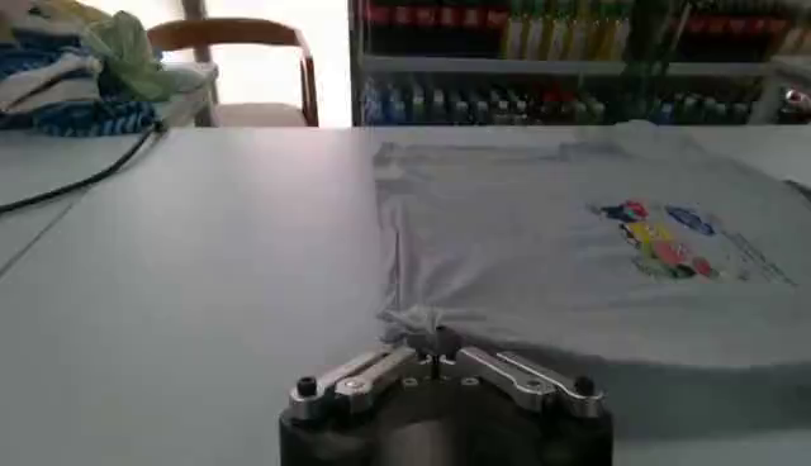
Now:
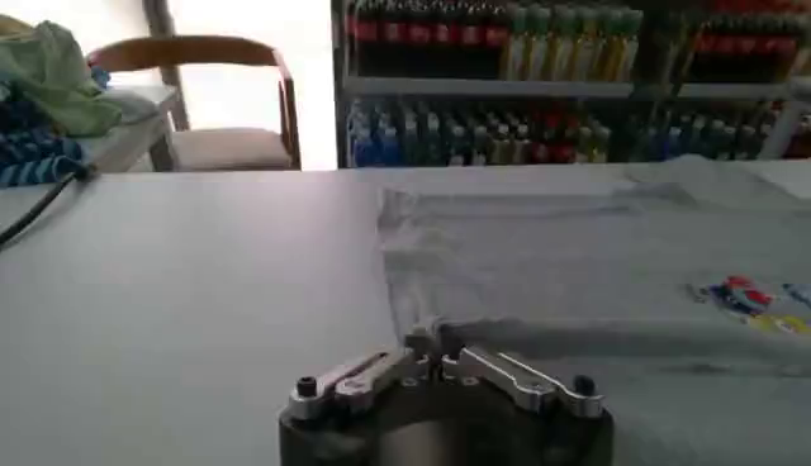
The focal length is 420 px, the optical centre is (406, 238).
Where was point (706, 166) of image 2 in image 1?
[648, 128]
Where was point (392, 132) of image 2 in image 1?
[401, 106]
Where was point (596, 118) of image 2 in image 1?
[593, 96]
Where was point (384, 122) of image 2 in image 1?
[394, 97]
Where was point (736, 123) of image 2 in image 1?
[729, 101]
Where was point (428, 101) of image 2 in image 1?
[435, 80]
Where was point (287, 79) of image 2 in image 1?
[307, 58]
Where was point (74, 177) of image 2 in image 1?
[153, 130]
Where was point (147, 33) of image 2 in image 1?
[183, 16]
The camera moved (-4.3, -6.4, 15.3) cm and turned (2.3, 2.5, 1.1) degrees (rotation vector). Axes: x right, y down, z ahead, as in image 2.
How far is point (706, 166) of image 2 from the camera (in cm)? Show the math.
Match in image 1: (648, 128)
Lens distortion: small
Without the rotation = (648, 128) rotated by (-2.3, -2.5, -1.1) degrees = (620, 144)
Shift in x = 620 - 706 = -86 px
Pixels from centre = 620 - 406 = 214 px
Depth = (focal length × move right - pixels from centre × move ahead) / shift = (420 × (-4.3) - 214 × 15.3) / (-86) = (-1806 - 3274.2) / (-86) = -5080.2 / (-86) = 59.1 cm
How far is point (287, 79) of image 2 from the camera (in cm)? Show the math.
Match in image 1: (307, 58)
Lens distortion: small
Without the rotation = (307, 58) rotated by (-2.3, -2.5, -1.1) degrees = (286, 78)
Shift in x = 286 - 287 = -1 px, too small to triangulate
Estimated depth ≈ 119.9 cm
